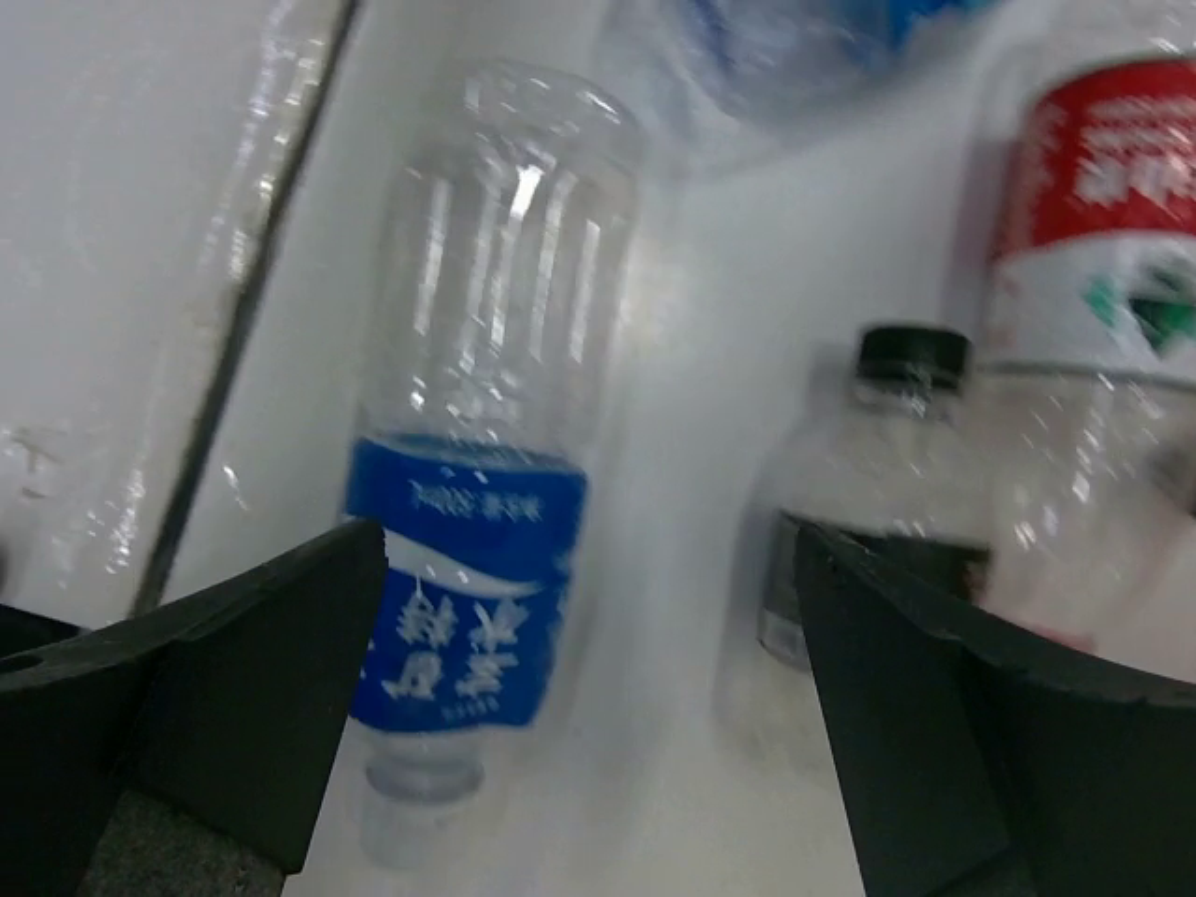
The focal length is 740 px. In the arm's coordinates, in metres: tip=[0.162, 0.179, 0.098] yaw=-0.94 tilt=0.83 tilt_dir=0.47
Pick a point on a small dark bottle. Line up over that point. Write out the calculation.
Small dark bottle: pixel (869, 505)
Going straight down, the gripper lands at: (566, 510)
Error right in the image: about 0.082 m
Error up in the image: about -0.001 m
Image right, in the arm's axes = (cos(yaw), sin(yaw)) = (cos(-0.94), sin(-0.94)) = (0.590, -0.808)
Image up, in the arm's axes = (-sin(yaw), cos(yaw)) = (0.808, 0.590)
Move = error right * image right + error up * image up = 0.082 * (0.590, -0.808) + (-0.001) * (0.808, 0.590) = (0.048, -0.067) m
Goal = tip + move = (0.162, 0.179) + (0.048, -0.067) = (0.210, 0.112) m
Length of the move = sqrt(0.048^2 + (-0.067)^2) = 0.082 m
Lined up already (within 0.02 m)? 0.082 >= 0.02, so no
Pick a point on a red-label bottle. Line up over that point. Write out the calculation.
Red-label bottle: pixel (1105, 206)
Going straight down, the gripper lands at: (566, 510)
Error right in the image: about 0.151 m
Error up in the image: about 0.083 m
Image right, in the arm's axes = (cos(yaw), sin(yaw)) = (cos(-0.94), sin(-0.94)) = (0.590, -0.808)
Image up, in the arm's axes = (-sin(yaw), cos(yaw)) = (0.808, 0.590)
Move = error right * image right + error up * image up = 0.151 * (0.590, -0.808) + 0.083 * (0.808, 0.590) = (0.156, -0.073) m
Goal = tip + move = (0.162, 0.179) + (0.156, -0.073) = (0.318, 0.106) m
Length of the move = sqrt(0.156^2 + (-0.073)^2) = 0.172 m
Lined up already (within 0.02 m)? 0.172 >= 0.02, so no
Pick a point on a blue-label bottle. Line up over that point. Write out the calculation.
Blue-label bottle: pixel (468, 559)
Going straight down, the gripper lands at: (566, 510)
Error right in the image: about -0.025 m
Error up in the image: about -0.010 m
Image right, in the arm's axes = (cos(yaw), sin(yaw)) = (cos(-0.94), sin(-0.94)) = (0.590, -0.808)
Image up, in the arm's axes = (-sin(yaw), cos(yaw)) = (0.808, 0.590)
Move = error right * image right + error up * image up = -0.025 * (0.590, -0.808) + (-0.010) * (0.808, 0.590) = (-0.023, 0.014) m
Goal = tip + move = (0.162, 0.179) + (-0.023, 0.014) = (0.139, 0.193) m
Length of the move = sqrt((-0.023)^2 + 0.014^2) = 0.027 m
Lined up already (within 0.02 m)? 0.027 >= 0.02, so no
